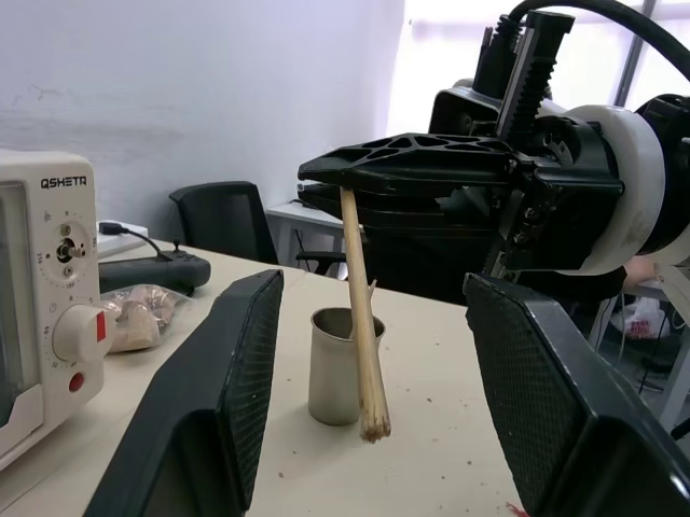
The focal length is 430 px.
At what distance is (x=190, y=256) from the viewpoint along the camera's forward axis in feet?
1.971

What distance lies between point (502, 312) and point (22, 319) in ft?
0.910

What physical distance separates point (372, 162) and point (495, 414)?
82 millimetres

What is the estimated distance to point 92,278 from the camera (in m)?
0.300

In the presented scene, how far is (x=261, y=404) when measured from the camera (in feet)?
0.250

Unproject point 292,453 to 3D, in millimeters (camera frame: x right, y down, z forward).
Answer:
(-35, 145, 316)

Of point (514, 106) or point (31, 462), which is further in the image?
point (31, 462)

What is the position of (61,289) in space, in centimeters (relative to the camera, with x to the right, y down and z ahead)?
(-17.8, 1.9, 27.3)

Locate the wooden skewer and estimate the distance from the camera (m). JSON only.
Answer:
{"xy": [362, 329], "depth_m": 0.095}

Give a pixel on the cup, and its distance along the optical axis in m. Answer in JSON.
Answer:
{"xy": [337, 366], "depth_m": 0.351}

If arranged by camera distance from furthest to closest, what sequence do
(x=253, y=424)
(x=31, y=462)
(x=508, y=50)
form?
1. (x=31, y=462)
2. (x=508, y=50)
3. (x=253, y=424)

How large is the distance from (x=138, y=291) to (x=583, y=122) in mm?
450

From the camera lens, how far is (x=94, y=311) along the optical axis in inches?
11.32

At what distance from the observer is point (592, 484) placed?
0.062 metres

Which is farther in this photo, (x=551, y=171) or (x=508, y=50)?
(x=508, y=50)

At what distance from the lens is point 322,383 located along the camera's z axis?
0.354 metres

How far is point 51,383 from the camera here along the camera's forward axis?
0.910 ft

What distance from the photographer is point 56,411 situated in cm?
28.6

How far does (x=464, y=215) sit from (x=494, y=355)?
7.3 cm
